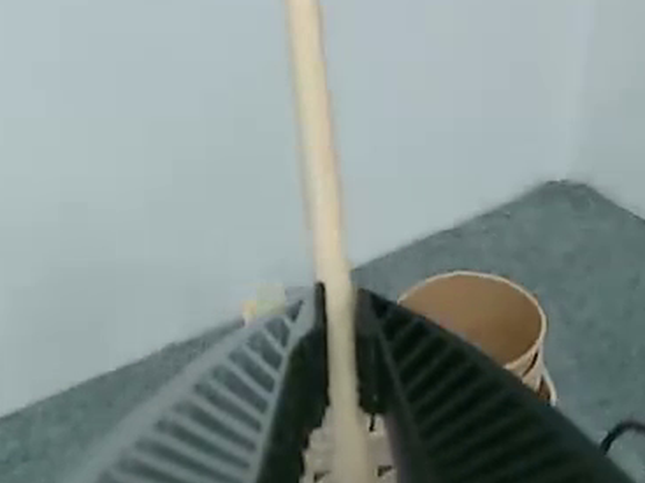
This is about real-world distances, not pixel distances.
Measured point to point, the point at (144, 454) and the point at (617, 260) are 28.3 inches apart.
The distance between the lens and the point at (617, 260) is 29.4 inches.
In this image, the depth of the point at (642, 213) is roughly 32.8 inches.
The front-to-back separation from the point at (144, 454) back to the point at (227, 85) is 19.3 inches.
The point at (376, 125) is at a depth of 27.5 inches.
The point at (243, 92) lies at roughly 23.5 inches from the camera.
